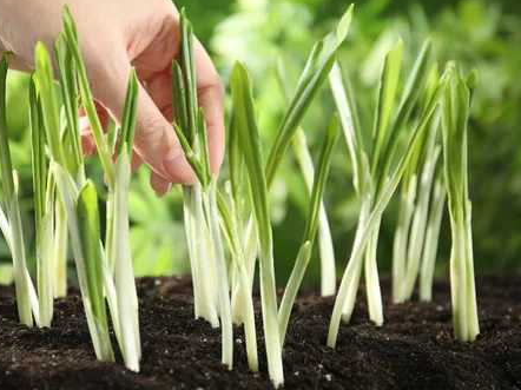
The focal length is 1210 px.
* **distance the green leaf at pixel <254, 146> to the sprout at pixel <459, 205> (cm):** 15.7
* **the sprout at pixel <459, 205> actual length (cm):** 15.7
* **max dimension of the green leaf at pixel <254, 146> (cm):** 9.2
